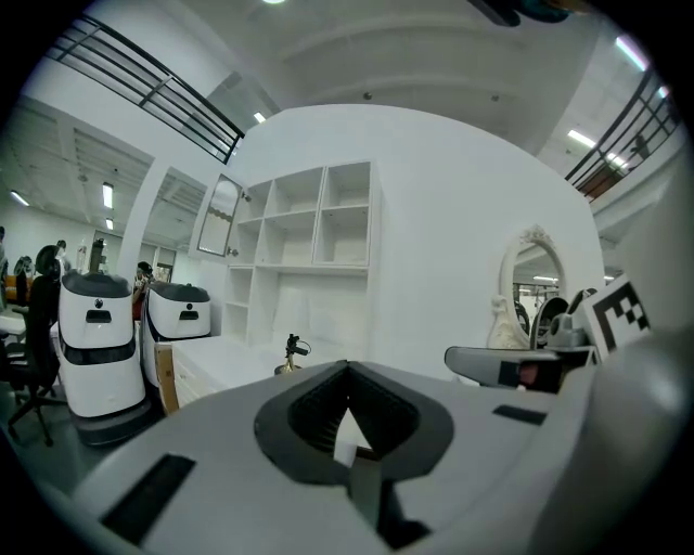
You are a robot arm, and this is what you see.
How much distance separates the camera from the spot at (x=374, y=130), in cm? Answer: Estimated at 115.4 centimetres.
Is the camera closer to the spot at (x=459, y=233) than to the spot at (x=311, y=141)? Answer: yes
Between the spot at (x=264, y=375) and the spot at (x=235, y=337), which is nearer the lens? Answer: Closer: the spot at (x=264, y=375)
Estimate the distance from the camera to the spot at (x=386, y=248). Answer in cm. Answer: Somewhere near 98.3 centimetres.
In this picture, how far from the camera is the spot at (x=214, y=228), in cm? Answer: 89.9 centimetres or so.
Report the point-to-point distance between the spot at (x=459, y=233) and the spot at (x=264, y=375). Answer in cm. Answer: ~127.1 centimetres
